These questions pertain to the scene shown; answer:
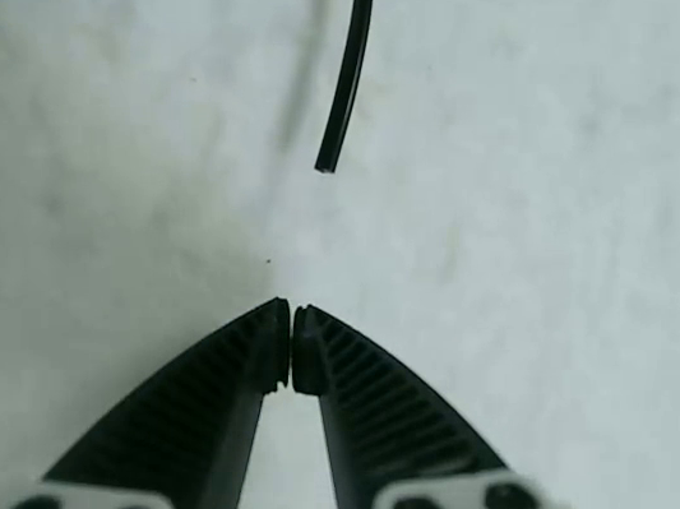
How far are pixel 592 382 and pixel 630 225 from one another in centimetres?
4.5

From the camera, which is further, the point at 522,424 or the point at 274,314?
the point at 522,424

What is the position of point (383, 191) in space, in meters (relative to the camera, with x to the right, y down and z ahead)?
(0.011, -0.017, 0.153)

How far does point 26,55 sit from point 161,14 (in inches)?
1.36

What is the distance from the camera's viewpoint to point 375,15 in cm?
15.2

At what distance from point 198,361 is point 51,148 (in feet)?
0.230

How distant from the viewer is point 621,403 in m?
0.166

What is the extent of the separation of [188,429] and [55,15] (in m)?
0.109

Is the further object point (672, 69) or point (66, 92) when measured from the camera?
point (672, 69)

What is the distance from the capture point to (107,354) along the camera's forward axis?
14.1 cm

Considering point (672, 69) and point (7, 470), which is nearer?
point (7, 470)

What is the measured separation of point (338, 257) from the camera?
15.1 cm

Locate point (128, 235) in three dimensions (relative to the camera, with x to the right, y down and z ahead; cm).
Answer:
(-5.3, -0.5, 14.2)

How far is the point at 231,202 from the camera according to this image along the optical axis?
146mm

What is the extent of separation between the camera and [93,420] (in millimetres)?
141

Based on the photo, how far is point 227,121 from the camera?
14.6cm

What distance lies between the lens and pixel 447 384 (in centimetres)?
15.6
